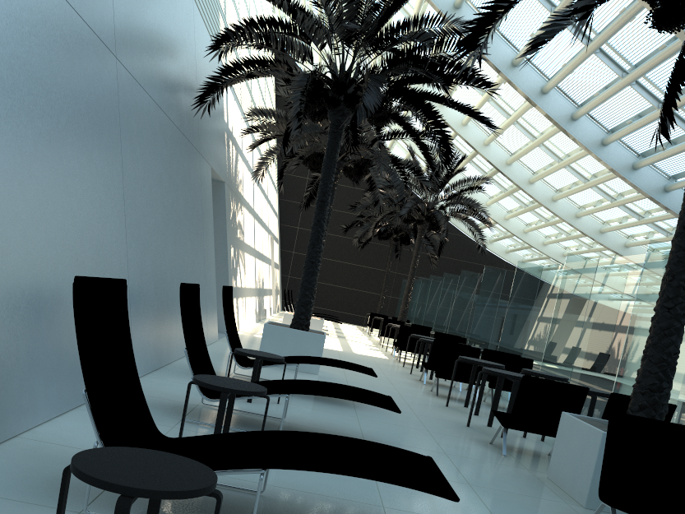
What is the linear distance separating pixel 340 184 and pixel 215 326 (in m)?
24.0

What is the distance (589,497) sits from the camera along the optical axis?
18.5 feet

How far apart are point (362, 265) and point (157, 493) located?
3431 cm

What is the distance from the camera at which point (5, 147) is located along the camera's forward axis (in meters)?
4.73

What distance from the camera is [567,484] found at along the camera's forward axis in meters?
6.10

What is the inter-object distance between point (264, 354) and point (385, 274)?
26.0 m

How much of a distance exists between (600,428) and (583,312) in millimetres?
5496

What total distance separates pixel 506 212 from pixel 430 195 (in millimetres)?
6975

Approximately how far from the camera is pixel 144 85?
8775mm

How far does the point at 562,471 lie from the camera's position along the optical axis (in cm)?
630

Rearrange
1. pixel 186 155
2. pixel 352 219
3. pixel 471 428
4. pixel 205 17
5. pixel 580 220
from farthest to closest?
pixel 352 219 → pixel 580 220 → pixel 205 17 → pixel 186 155 → pixel 471 428

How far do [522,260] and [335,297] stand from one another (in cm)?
944

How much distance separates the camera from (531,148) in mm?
21619

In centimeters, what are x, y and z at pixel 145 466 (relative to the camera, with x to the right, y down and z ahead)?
(-76, 80, 266)

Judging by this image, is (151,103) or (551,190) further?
(551,190)

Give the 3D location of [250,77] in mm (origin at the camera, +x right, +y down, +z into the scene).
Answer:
(-1561, -2973, 12720)

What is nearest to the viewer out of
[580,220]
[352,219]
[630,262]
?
[630,262]

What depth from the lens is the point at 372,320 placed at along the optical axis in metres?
27.5

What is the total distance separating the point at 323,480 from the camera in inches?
193

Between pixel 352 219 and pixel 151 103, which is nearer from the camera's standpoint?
pixel 151 103

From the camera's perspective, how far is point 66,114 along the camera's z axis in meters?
5.96

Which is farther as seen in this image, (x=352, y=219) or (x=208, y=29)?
(x=352, y=219)

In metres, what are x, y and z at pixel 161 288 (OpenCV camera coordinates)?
(-2.28, 0.39, 9.03)
